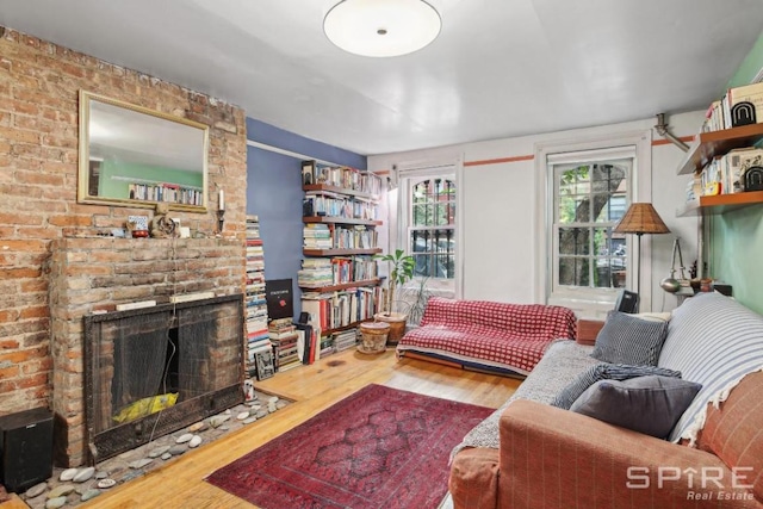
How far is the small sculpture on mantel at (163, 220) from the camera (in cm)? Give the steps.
Edge pixels: (162, 202), (162, 238)
Actual size ≈ 24.8 cm
Size in the image = 238 - 202 = 36 px
Focal length ≈ 390 px
Depth = focal length × actual size / size in the image = 390 × 24.8 / 36 = 268.7 cm
